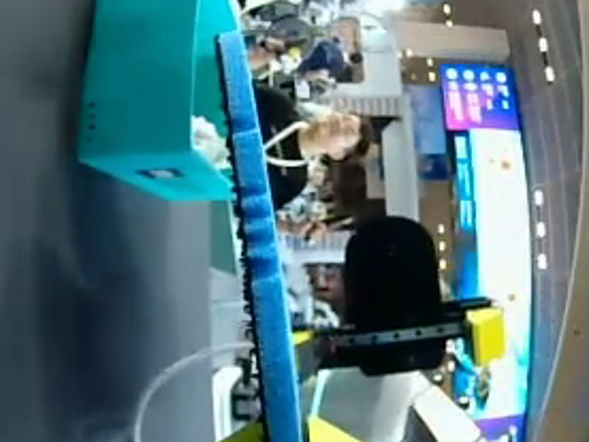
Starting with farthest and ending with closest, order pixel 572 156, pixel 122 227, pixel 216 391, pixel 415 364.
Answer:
pixel 572 156
pixel 216 391
pixel 122 227
pixel 415 364

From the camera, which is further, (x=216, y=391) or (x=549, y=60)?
(x=549, y=60)

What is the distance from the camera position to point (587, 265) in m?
4.67

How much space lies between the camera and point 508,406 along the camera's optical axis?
19.126 feet

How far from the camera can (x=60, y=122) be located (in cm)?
43.2

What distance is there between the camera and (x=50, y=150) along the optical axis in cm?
41.3

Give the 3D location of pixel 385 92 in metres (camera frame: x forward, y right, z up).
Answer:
(6.599, 1.371, 1.956)

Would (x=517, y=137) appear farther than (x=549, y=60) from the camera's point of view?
Yes

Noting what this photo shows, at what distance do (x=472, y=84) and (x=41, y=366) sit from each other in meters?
7.47

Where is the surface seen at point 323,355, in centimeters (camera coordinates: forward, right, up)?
(27.9, 1.8, -8.5)

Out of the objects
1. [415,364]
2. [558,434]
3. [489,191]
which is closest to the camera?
[415,364]

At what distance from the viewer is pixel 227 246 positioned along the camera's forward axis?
131.9cm

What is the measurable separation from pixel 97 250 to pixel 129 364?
0.603 feet

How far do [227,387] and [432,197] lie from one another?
4.66m

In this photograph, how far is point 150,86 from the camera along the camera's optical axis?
1.528ft

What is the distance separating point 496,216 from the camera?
649.6cm

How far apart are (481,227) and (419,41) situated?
3.08 m

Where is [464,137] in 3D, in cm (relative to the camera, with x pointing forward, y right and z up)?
(670.3, 266.4, 133.3)

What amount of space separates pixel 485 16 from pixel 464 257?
4.19 metres

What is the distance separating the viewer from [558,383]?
15.606 feet

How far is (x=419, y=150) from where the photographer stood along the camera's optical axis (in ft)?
22.44

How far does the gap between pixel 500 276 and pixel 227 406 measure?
490.7 centimetres

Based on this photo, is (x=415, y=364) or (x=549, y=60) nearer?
(x=415, y=364)
